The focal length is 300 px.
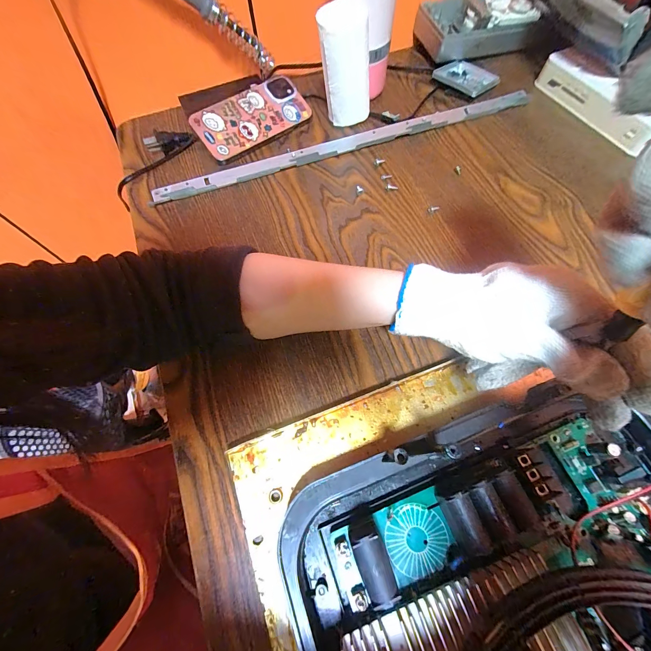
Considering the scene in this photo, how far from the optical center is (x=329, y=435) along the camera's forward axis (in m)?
0.24

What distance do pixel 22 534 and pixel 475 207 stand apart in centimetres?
47.8

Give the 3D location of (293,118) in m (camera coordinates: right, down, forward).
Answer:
(-0.042, -0.265, 0.386)

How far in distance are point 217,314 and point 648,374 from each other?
0.923 feet

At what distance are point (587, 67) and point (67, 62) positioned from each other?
641 mm

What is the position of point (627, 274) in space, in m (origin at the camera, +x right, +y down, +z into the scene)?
(0.119, -0.020, 0.119)

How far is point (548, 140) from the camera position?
1.216 feet

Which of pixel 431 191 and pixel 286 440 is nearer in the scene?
pixel 286 440

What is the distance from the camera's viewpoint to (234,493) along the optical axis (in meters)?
0.23

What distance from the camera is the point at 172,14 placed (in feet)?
1.21

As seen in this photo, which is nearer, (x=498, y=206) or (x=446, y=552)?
(x=446, y=552)

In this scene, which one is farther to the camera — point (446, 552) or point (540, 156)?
point (540, 156)

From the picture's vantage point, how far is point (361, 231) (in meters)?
0.33

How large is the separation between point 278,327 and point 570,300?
0.19 metres

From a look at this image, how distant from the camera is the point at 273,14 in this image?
1.269 feet

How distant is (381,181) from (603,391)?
0.29 m

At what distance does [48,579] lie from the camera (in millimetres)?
205

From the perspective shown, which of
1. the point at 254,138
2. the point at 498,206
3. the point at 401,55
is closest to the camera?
the point at 498,206

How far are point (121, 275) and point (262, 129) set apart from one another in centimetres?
27.6

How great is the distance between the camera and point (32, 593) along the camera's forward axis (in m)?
0.20

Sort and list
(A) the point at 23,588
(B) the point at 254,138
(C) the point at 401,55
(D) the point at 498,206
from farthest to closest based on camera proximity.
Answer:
(C) the point at 401,55, (B) the point at 254,138, (D) the point at 498,206, (A) the point at 23,588

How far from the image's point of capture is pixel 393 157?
14.35 inches

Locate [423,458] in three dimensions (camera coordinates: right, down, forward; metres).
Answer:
(0.069, 0.094, 0.214)
